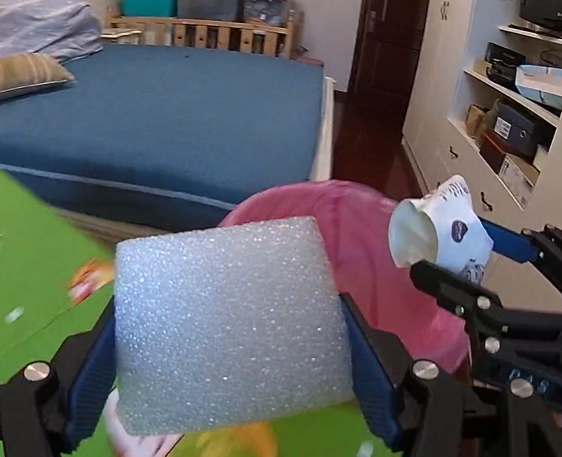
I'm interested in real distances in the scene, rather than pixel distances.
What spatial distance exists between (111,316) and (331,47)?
12.843 ft

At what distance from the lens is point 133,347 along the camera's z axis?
100 mm

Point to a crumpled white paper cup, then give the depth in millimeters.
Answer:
[442, 230], 184 millimeters

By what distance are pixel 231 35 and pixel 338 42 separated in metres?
1.269

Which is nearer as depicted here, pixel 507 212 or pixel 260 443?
pixel 260 443

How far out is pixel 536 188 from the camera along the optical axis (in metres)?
0.851

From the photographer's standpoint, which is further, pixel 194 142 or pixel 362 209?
pixel 194 142

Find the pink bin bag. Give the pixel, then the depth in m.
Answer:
(349, 224), 0.407 m

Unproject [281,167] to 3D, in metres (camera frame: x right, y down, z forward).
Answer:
(0.002, -0.132, 0.772)

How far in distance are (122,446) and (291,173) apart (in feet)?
2.193

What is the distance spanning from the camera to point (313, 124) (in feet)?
3.512

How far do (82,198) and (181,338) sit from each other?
0.784 m

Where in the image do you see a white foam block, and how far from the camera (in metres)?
[228,323], 0.110 metres

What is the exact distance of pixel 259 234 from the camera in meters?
0.131

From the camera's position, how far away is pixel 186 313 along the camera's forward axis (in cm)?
10.9

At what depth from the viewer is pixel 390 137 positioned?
9.824ft

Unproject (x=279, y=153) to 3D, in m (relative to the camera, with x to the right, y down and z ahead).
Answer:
(-0.002, -0.176, 0.829)

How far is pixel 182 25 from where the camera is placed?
2.693 m

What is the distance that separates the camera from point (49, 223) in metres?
0.300

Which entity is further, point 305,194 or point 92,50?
point 92,50
